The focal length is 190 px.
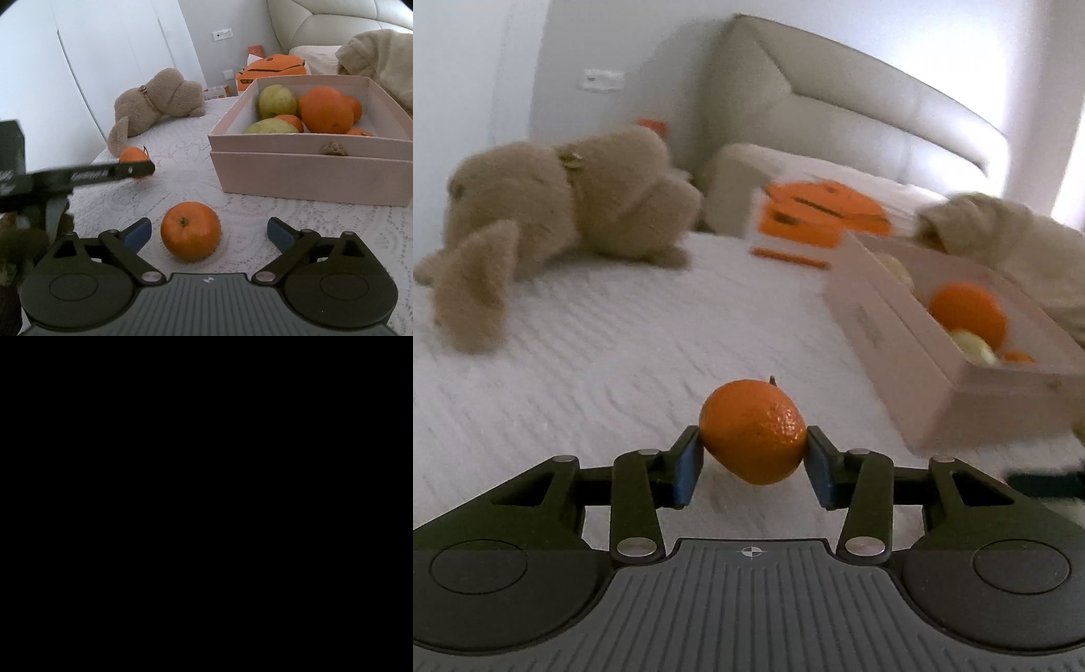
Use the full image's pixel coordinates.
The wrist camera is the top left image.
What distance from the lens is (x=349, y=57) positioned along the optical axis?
0.729ft

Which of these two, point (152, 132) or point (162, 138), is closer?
point (162, 138)

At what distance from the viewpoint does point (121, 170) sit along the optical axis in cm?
17.8

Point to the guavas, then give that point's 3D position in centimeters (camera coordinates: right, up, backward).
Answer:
(276,101), at (9.5, 9.9, -23.9)

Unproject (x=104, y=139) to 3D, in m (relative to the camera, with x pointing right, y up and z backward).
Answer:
(-0.418, 0.141, -0.689)

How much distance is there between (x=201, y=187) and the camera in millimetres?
216

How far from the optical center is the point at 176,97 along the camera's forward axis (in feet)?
1.23

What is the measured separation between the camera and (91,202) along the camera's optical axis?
264 mm

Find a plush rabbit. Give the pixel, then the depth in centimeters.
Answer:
(160, 103), 38.2 centimeters

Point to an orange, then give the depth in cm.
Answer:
[191, 230], 12.6 cm

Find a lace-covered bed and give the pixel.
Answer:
[181, 155]

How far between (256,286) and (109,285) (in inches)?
1.82

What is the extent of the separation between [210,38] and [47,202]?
174.6 centimetres

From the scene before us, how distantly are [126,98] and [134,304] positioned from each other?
0.41 meters

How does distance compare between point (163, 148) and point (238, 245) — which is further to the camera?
point (163, 148)

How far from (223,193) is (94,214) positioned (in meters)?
0.19

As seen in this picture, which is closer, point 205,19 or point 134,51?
point 134,51

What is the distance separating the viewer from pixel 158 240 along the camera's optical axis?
174mm

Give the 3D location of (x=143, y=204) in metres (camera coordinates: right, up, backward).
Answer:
(-0.078, -0.037, -0.222)

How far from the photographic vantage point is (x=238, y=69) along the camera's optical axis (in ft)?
4.92

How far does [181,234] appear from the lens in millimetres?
126
